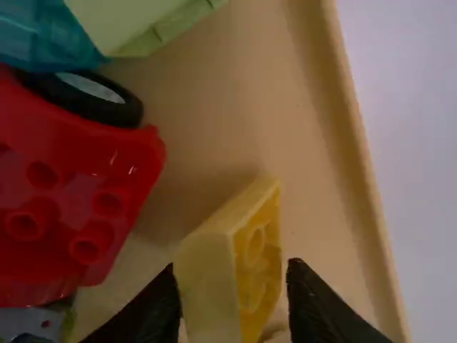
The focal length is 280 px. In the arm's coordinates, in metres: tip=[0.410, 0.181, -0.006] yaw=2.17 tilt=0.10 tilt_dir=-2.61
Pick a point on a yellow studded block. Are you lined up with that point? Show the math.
Yellow studded block: at (227, 262)
Going straight down, the gripper lands at: (236, 275)
Offset right in the picture: about -0.002 m
Offset up in the picture: about 0.023 m
Picture right, in the arm's axes = (cos(yaw), sin(yaw)) = (cos(2.17), sin(2.17)) = (-0.564, 0.826)
Picture up, in the arm's axes = (-sin(yaw), cos(yaw)) = (-0.826, -0.564)
Move = offset right * picture right + offset up * picture up = -0.002 * (-0.564, 0.826) + 0.023 * (-0.826, -0.564) = (-0.018, -0.015) m
New position = tip + move = (0.410, 0.181) + (-0.018, -0.015) = (0.392, 0.166) m
Distance to move = sqrt((-0.018)^2 + (-0.015)^2) = 0.023 m
Lined up (within 0.02 m)? 0.023 >= 0.02, so no
